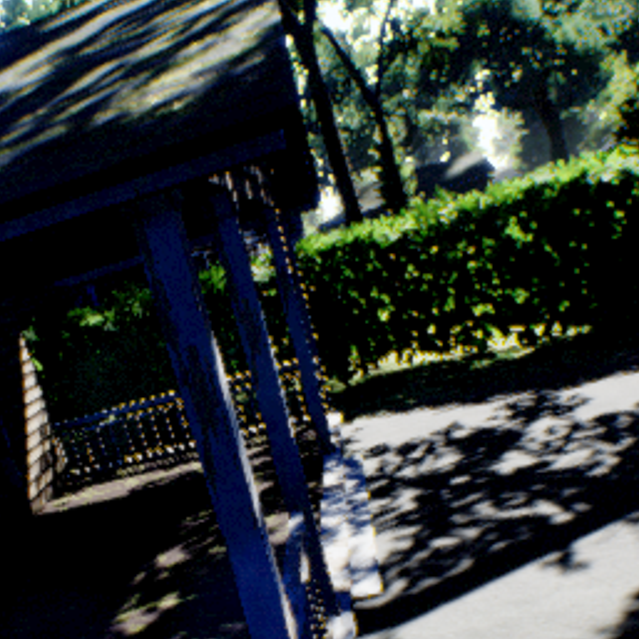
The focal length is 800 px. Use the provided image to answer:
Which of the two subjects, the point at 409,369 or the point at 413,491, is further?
the point at 409,369

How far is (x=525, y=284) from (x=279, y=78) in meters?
12.5

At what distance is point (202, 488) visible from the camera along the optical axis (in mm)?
11321

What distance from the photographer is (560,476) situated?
8.95 meters

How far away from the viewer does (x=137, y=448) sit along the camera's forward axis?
15.8 metres

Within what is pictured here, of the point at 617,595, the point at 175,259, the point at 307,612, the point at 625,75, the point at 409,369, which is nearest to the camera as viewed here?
the point at 175,259

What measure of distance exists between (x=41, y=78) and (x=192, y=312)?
8.26 ft

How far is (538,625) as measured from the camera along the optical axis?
19.5 feet

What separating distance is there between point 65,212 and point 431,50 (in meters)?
44.6

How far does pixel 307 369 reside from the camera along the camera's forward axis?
1118cm

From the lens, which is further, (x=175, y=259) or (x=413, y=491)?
(x=413, y=491)

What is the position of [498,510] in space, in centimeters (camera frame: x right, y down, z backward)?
(180, 199, -834)

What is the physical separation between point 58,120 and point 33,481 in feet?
32.7

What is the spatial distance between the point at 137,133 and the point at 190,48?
4.49ft

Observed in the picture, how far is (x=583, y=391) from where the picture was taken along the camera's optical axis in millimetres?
12131

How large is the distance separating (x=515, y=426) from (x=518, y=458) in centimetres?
139

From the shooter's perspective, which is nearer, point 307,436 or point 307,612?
point 307,612

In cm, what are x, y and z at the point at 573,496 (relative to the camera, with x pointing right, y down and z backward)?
(249, 181, -832)

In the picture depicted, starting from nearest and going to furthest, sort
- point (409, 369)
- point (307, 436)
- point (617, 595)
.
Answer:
point (617, 595), point (307, 436), point (409, 369)

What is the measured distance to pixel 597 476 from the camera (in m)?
8.72

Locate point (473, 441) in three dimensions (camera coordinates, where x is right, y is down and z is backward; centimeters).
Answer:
(199, 167, -1095)

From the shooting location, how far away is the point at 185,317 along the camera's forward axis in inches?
140

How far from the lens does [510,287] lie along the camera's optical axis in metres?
15.4
